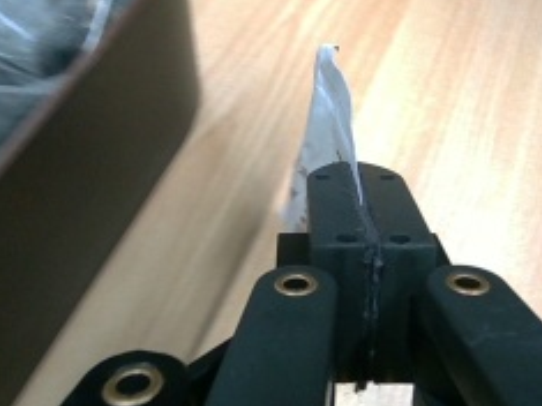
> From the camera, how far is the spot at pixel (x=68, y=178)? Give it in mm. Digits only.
112
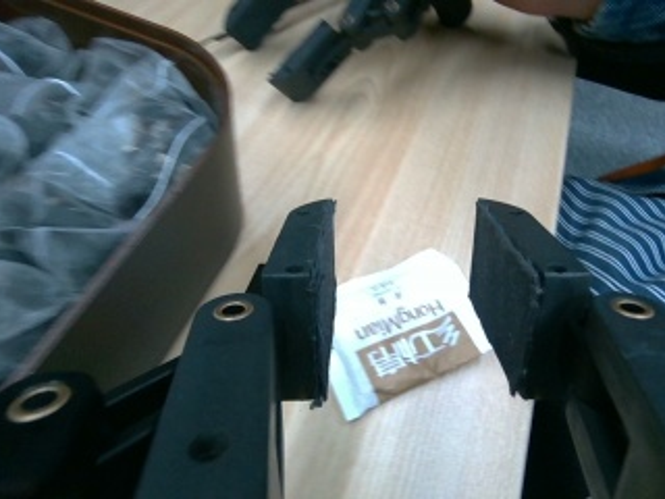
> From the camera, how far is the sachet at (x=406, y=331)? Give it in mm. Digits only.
175
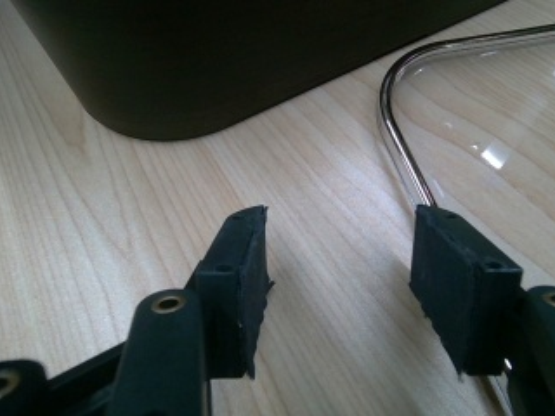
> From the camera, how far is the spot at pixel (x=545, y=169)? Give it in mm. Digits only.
121
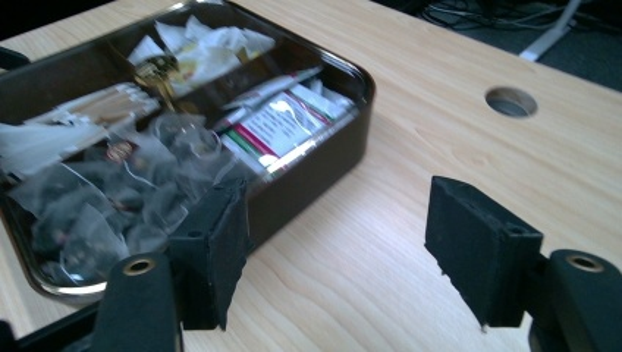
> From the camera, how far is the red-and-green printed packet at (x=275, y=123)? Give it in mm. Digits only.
239
